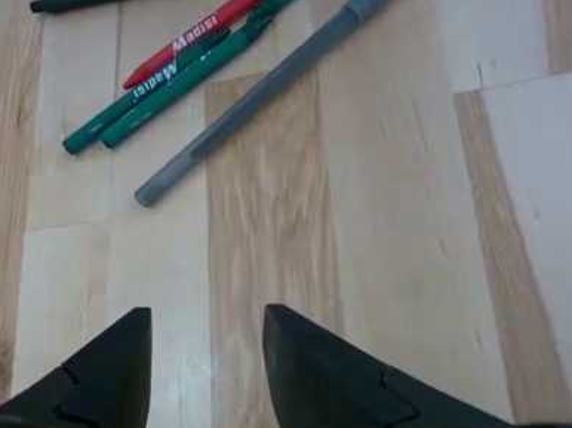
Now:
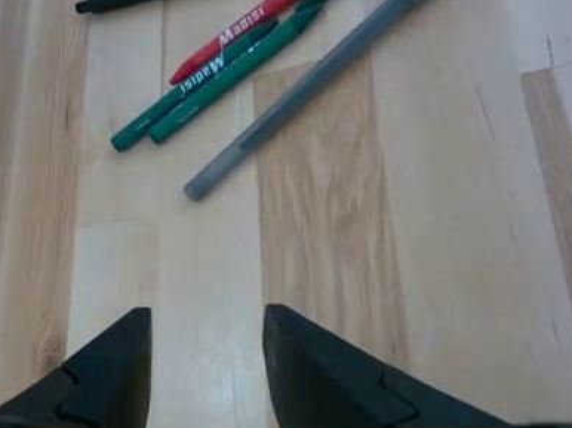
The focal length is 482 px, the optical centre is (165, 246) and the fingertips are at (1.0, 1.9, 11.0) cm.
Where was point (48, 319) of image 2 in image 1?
out of view
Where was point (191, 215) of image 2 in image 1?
[142, 221]
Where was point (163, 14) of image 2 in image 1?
[119, 17]
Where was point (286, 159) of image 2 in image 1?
[235, 168]
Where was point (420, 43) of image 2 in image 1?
[363, 60]
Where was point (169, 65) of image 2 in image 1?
[123, 69]
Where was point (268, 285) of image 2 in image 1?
[215, 292]
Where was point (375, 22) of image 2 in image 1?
[323, 38]
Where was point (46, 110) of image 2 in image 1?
out of view
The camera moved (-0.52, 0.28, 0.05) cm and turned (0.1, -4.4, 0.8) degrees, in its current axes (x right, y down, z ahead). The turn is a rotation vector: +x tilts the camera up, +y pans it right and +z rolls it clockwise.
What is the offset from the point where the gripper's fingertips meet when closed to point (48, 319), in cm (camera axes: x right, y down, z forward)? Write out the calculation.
In image 1: out of view, so can't triangulate
Estimated depth ≈ 21.7 cm
Right of the camera = (x - centre x) * depth / focal length = (48 - 165) * 21.7 / 482 = -5.3 cm
Down from the camera = (y - centre y) * depth / focal length = (319 - 246) * 21.7 / 482 = 3.3 cm
Offset = (right, down, depth) - fingertips = (-5.3, 3.3, 21.7) - (1.0, 1.9, 11.0) = (-6.3, 1.4, 10.7) cm
Would the fingertips close on that exact spot? no
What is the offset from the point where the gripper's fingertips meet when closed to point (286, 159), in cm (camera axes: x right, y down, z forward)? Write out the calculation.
In image 1: (235, 168)
Lens distortion: small
Corrected for the turn = (235, 168) rotated by (-0.1, 4.4, -0.8) degrees = (272, 167)
Disparity in x = 272 - 286 = -14 px
Pixels from centre = 272 - 165 = 107 px
Depth = (focal length * move right - pixels from centre * move ahead) / disparity = (482 * (-0.52) - 107 * 0.05) / (-14) = (-250.64 - 5.35) / (-14) = -255.99 / (-14) = 18.3 cm
Right of the camera = (x - centre x) * depth / focal length = (286 - 165) * 18.3 / 482 = 4.6 cm
Down from the camera = (y - centre y) * depth / focal length = (159 - 246) * 18.3 / 482 = -3.3 cm
Offset = (right, down, depth) - fingertips = (4.6, -3.3, 18.3) - (1.0, 1.9, 11.0) = (3.6, -5.2, 7.3) cm
Would the fingertips close on that exact spot? no
